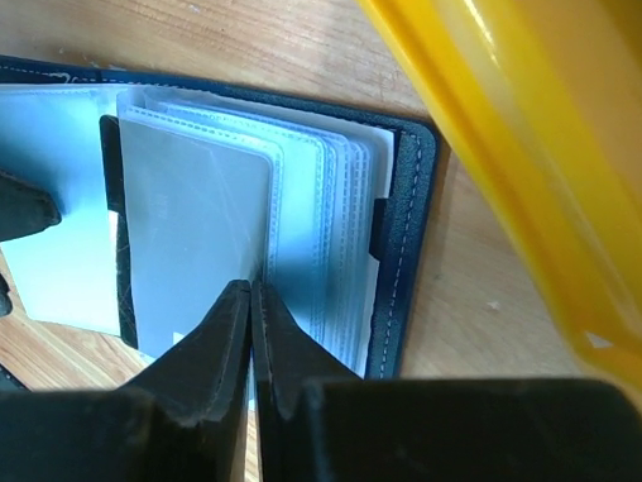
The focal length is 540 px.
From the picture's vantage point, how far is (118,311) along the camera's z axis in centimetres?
18.2

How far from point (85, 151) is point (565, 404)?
0.501 feet

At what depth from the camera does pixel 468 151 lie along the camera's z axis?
8.5 cm

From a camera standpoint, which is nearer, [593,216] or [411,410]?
[411,410]

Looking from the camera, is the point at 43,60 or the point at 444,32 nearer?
the point at 444,32

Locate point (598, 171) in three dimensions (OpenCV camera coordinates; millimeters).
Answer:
(33, -8, 69)

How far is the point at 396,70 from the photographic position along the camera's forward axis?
120 millimetres

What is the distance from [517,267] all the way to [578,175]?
5.9cm

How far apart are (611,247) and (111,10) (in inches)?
5.61

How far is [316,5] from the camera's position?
0.122 metres

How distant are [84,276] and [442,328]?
121 millimetres

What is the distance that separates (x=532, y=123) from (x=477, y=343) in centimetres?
8.1

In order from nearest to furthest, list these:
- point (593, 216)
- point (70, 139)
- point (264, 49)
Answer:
point (593, 216) < point (264, 49) < point (70, 139)

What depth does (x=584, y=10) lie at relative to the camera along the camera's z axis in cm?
7.7

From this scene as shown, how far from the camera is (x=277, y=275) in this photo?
0.145m

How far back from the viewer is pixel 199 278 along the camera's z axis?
158mm

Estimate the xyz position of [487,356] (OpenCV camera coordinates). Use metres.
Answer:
(0.040, 0.028, 0.139)

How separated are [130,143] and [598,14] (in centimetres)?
11.4

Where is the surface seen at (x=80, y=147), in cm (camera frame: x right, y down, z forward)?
(-7.3, -2.8, 15.5)

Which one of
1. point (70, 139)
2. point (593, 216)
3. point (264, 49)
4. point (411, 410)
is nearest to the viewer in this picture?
point (411, 410)

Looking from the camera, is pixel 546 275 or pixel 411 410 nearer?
pixel 411 410

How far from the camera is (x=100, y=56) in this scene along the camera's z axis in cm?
16.1

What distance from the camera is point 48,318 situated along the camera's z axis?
7.90 inches
